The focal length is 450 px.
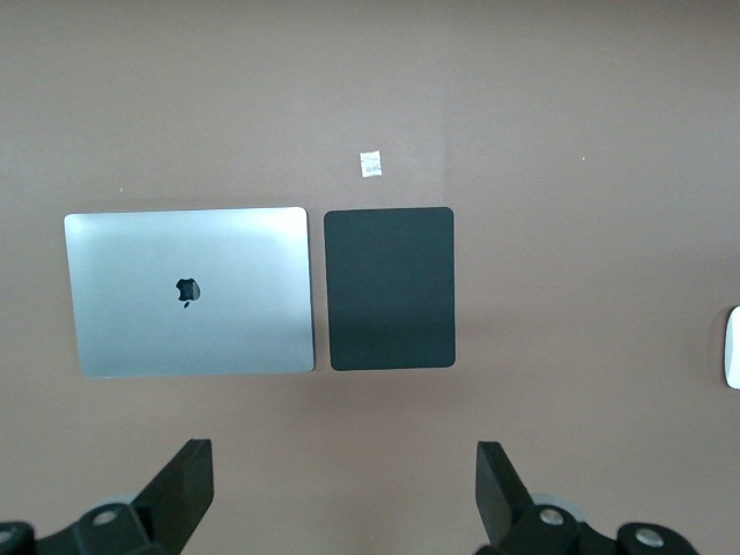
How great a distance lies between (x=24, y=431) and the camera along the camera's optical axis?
0.601m

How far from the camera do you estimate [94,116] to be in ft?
1.798

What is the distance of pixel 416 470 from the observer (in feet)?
1.995

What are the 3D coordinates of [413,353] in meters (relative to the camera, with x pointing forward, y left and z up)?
(0.585, -0.052, -0.092)

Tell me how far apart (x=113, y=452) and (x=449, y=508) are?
0.465 m

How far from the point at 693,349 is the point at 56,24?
0.897 meters

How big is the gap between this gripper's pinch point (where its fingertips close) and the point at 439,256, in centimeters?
42.6

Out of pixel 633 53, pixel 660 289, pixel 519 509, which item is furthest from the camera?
pixel 660 289

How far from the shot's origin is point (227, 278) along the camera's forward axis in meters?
0.565

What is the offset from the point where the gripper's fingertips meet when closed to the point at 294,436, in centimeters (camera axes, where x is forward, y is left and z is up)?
(43.7, 9.6, -14.5)

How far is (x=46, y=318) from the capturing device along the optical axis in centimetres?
58.1

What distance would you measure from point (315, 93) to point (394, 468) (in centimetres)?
49.9

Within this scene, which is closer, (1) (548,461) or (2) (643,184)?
(2) (643,184)

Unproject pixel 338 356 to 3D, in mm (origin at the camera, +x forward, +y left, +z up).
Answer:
(586, 46, -97)

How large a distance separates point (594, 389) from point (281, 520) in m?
0.463

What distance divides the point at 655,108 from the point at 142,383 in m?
0.741

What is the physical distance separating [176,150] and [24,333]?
31.6cm

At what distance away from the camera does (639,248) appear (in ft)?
1.864

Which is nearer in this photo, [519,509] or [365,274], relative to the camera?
[519,509]

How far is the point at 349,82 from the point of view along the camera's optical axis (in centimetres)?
54.2

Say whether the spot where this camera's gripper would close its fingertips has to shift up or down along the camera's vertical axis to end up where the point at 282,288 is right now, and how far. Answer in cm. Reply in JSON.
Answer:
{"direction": "up", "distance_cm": 5.5}

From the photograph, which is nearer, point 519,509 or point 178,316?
point 519,509

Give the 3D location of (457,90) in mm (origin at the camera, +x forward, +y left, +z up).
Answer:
(543, -102, 233)

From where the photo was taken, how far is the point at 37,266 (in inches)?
22.51

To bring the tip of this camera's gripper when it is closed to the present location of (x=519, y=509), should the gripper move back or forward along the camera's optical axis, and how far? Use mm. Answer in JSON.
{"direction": "back", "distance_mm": 53}

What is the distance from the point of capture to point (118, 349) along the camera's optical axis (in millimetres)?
580

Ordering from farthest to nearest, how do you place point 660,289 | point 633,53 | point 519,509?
point 660,289, point 633,53, point 519,509
